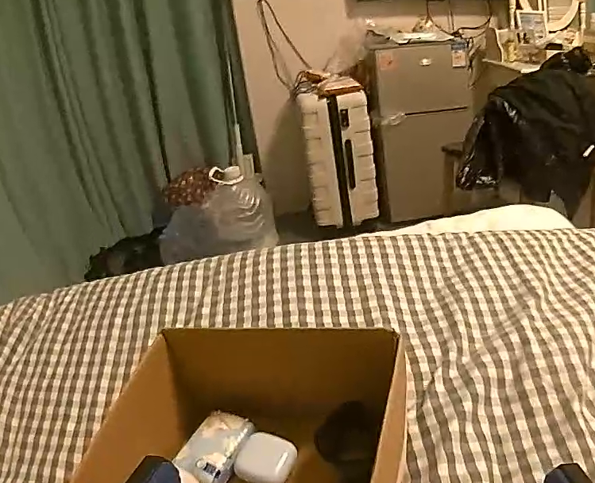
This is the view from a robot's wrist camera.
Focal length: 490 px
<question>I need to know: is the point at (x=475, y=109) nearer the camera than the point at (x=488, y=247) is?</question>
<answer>No.</answer>
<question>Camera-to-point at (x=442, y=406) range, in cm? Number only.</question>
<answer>41.8</answer>
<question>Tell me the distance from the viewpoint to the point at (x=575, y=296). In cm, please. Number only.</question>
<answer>51.1</answer>
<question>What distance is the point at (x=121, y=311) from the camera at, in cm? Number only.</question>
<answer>63.7</answer>
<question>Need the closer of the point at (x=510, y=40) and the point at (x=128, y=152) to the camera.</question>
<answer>point at (x=510, y=40)</answer>
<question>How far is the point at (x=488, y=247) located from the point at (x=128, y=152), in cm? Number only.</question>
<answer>215.4</answer>
